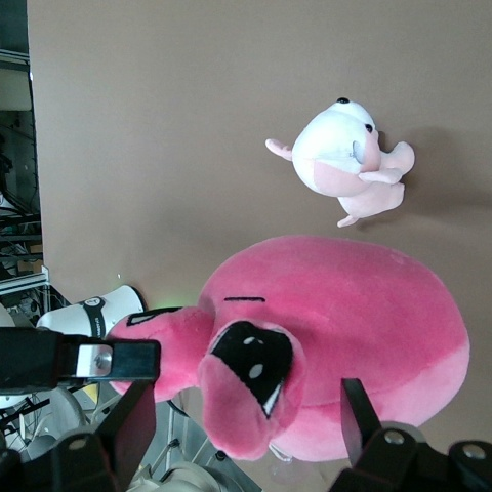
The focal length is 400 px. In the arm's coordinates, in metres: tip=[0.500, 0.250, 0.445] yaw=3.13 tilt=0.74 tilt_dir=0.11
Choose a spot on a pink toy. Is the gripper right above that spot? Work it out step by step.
Pink toy: at (301, 313)
Where the gripper would land: (246, 392)
Gap right in the image ≈ -0.020 m, after correcting for the viewing angle (in raw pixels, the point is right of the landing spot)
Gap up in the image ≈ 0.011 m
Image right, in the arm's axes = (cos(yaw), sin(yaw)) = (cos(3.13), sin(3.13)) = (-1.000, 0.012)
Image up, in the arm's axes = (-sin(yaw), cos(yaw)) = (-0.012, -1.000)
Move = gap right × image right + gap up × image up = -0.020 × (-1.000, 0.012) + 0.011 × (-0.012, -1.000) = (0.020, -0.011) m
Target = tip + move = (0.500, 0.250) + (0.020, -0.011) = (0.520, 0.239) m
Distance to move = √(0.020² + (-0.011)²) = 0.023 m
Lined up (within 0.02 m)? 0.023 ≥ 0.02, so no
